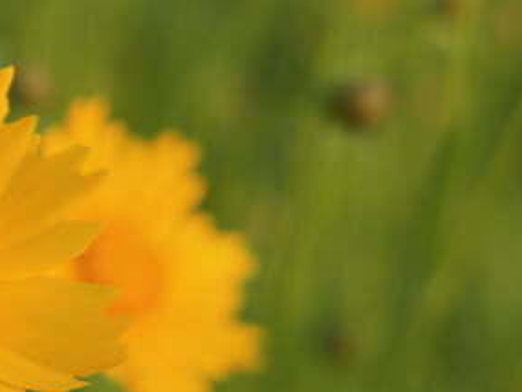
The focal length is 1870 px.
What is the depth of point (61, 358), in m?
0.221
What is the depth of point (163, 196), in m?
0.324
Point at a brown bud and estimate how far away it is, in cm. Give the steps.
Position in the image: (361, 105)
Edge pixels: (334, 112), (391, 96)
Size in pixels = √((391 - 334)² + (112 - 96)²) = 59 px
Actual size ≈ 1.0 cm
Distance = focal length · actual size / size in pixels = 1870 · 1.0 / 59 = 31.7 cm
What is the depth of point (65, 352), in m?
0.221
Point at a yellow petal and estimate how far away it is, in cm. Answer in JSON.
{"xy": [43, 321], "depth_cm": 22.6}
